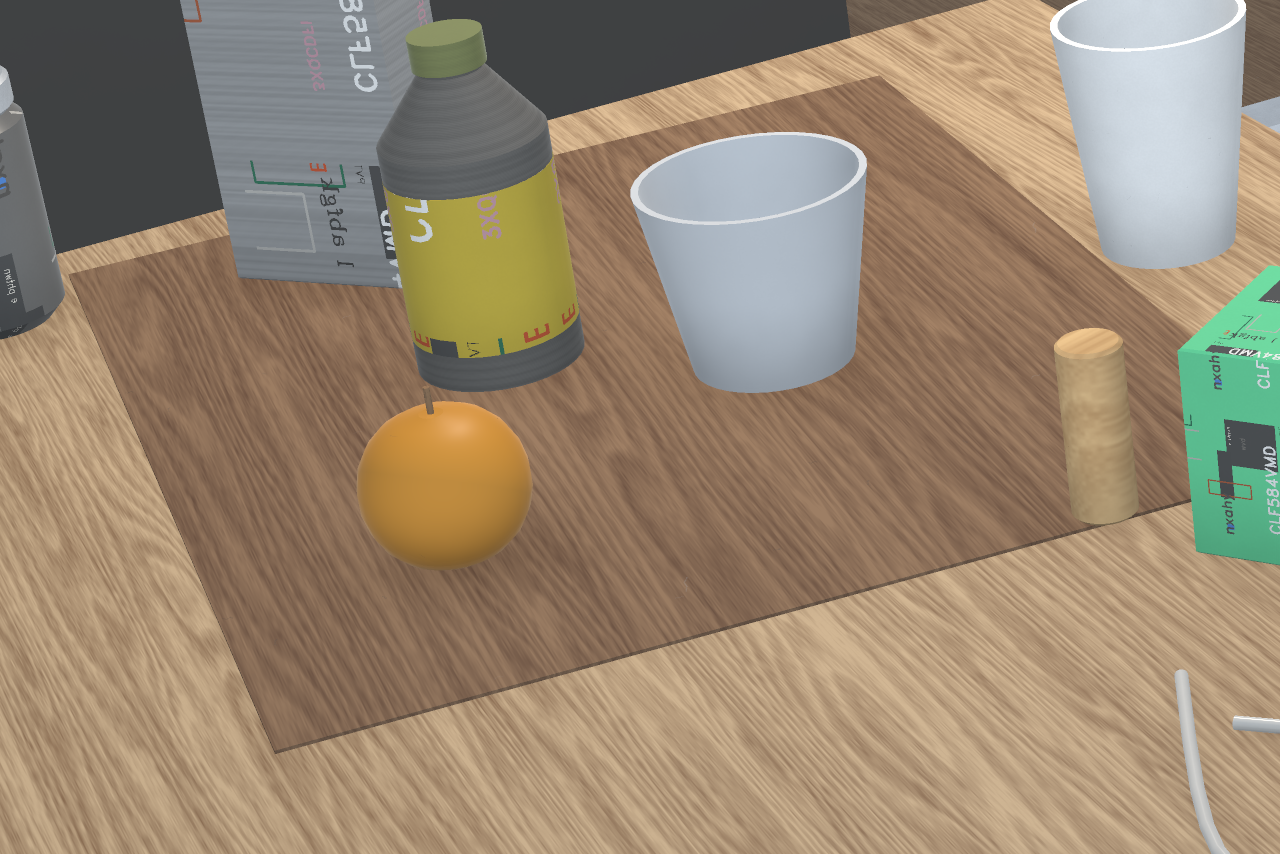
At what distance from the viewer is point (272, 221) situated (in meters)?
1.560

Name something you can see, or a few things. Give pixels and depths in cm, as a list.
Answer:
- cylinder (1096,426): 124.1 cm

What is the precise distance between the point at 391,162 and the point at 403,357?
4.03 inches

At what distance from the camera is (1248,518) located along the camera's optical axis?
1.212 metres

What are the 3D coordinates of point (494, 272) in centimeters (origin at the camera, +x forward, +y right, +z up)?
(141.5, -5.7, 6.0)

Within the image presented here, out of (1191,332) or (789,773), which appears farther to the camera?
(1191,332)

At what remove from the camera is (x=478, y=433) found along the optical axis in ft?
4.188

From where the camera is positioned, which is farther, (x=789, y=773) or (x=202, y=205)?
(x=202, y=205)

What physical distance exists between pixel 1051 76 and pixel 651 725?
576mm

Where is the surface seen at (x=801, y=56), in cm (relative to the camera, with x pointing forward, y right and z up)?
(173.7, 7.7, 17.7)

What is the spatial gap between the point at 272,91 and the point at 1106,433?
0.448 metres

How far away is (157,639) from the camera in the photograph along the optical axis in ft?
4.228

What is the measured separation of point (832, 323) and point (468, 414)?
0.574 ft

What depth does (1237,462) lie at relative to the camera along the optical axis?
1205mm

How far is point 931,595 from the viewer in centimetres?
123.4

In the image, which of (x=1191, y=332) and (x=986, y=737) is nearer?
(x=986, y=737)

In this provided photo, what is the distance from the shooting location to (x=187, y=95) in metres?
1.921

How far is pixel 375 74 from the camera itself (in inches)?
59.06
